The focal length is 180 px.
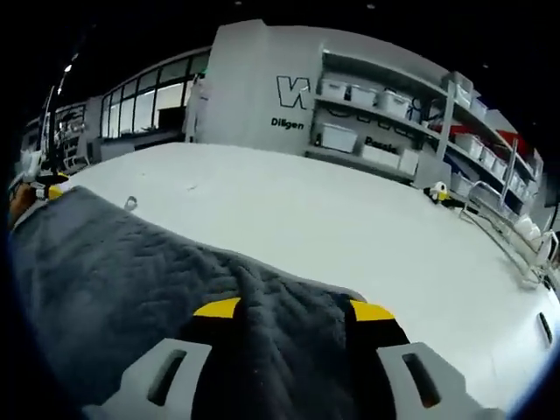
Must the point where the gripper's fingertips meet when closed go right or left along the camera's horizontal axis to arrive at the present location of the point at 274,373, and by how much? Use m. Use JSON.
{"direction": "left", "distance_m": 0.022}

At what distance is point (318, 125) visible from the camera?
221.1 centimetres

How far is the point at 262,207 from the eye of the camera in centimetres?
29.5

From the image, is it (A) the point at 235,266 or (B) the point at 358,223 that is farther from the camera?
(B) the point at 358,223

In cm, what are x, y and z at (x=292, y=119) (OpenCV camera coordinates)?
(2.2, -133.5, 224.1)

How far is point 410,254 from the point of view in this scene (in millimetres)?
238

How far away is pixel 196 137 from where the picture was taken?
2.347 m

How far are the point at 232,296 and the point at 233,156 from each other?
604 mm

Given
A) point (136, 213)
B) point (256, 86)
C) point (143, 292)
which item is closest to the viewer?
point (143, 292)

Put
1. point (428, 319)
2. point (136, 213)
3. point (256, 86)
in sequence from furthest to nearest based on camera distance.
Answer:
point (256, 86)
point (136, 213)
point (428, 319)

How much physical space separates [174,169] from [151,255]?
1.207 ft

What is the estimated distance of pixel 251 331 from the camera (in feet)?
0.357

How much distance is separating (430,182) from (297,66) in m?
2.195

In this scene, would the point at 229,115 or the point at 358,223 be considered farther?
the point at 229,115

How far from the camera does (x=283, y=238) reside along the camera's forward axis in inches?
9.03

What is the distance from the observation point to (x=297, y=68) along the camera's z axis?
1.898 meters

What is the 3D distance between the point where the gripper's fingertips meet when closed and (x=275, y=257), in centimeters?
7.4

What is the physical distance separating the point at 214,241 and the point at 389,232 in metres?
0.277

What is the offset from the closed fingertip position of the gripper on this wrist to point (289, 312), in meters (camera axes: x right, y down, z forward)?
(-0.013, 0.019, 0.005)

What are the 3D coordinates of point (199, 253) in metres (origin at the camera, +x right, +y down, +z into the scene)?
(-0.095, 0.036, 0.173)

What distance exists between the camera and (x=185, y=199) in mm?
277

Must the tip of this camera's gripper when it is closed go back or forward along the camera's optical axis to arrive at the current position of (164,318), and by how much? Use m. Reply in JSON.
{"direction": "back", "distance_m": 0.026}

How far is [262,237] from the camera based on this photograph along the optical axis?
0.736ft

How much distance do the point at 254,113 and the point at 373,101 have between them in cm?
158.1

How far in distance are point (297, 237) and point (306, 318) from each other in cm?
11.9

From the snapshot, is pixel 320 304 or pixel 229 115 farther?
pixel 229 115

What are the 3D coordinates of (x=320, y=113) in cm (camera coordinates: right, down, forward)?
(38.9, -138.3, 213.2)
